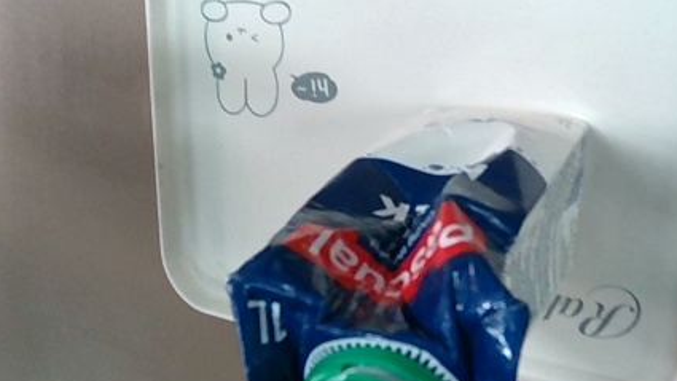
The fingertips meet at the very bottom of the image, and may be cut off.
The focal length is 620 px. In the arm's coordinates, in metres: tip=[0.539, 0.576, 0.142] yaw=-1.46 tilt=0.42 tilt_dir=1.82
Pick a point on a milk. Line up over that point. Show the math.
Milk: pixel (402, 326)
Spot straight below the gripper: (518, 229)
Error right in the image ≈ 0.032 m, after correcting for the viewing angle (in raw pixels, the point is left of the landing spot)
Error up in the image ≈ 0.044 m, after correcting for the viewing angle (in raw pixels, the point is below the landing spot)
Image right, in the arm's axes = (cos(yaw), sin(yaw)) = (cos(-1.46), sin(-1.46)) = (0.111, -0.994)
Image up, in the arm's axes = (-sin(yaw), cos(yaw)) = (0.994, 0.111)
Move = error right × image right + error up × image up = 0.032 × (0.111, -0.994) + 0.044 × (0.994, 0.111) = (0.047, -0.027) m
Goal = tip + move = (0.539, 0.576) + (0.047, -0.027) = (0.586, 0.549) m
Distance to move = √(0.047² + (-0.027)²) = 0.054 m
Lined up to begin with (within 0.02 m)? 0.054 ≥ 0.02, so no
